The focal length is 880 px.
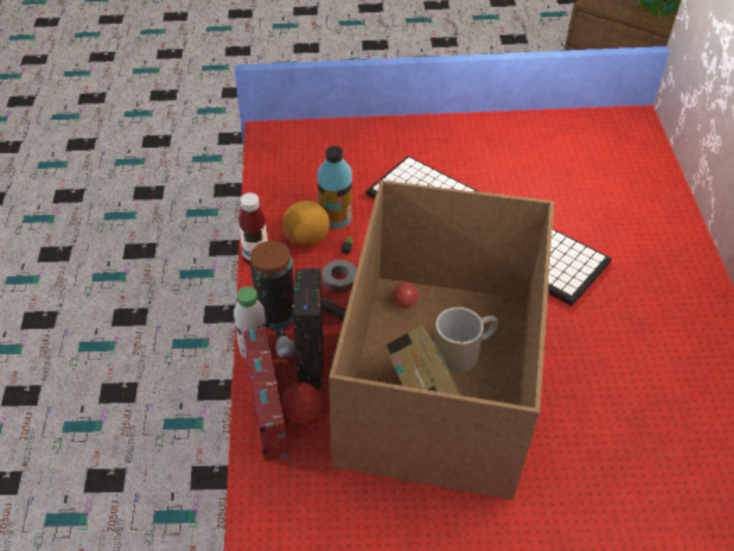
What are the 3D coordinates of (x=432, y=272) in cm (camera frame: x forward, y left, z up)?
(147.9, -10.9, 0.4)

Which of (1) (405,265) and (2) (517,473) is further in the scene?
(1) (405,265)

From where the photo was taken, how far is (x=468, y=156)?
1.735m

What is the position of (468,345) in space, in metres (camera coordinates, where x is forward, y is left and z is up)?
(1.329, -0.152, -0.105)

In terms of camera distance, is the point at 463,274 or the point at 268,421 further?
the point at 463,274

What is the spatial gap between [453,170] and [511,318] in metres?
0.375

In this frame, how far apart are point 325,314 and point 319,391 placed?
15.5 cm

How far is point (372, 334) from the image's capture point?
1430mm

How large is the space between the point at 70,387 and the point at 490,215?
56.11 inches

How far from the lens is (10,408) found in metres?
2.260

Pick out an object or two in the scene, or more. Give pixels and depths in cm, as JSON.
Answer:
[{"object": "mug", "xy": [461, 331], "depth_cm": 140.7}, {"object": "bottle", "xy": [251, 225], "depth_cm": 145.8}, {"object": "box", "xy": [265, 394], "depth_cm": 123.8}]

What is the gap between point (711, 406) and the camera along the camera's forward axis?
135.3 centimetres

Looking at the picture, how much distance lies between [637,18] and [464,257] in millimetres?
1379

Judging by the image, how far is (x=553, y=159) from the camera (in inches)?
68.15

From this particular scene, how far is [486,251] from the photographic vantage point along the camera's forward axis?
1.422 m

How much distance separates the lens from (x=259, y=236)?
4.862 feet

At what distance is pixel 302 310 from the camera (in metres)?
1.230
